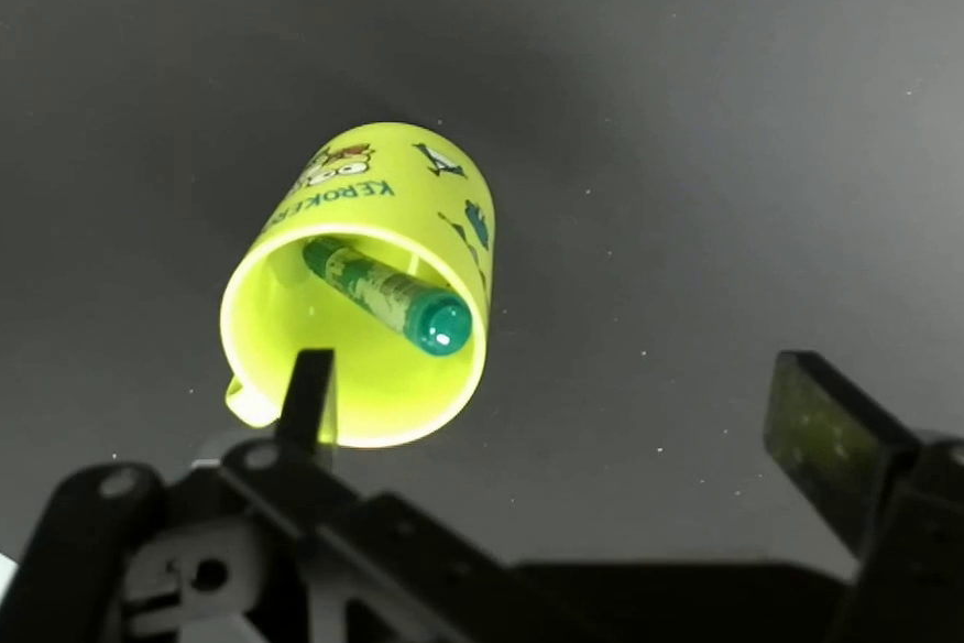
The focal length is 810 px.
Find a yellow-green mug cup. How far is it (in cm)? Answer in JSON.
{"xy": [390, 193], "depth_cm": 26.2}
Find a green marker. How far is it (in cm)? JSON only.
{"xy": [419, 308], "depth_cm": 23.9}
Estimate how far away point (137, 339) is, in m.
0.40
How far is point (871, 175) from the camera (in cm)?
30.5
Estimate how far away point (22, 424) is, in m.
0.44
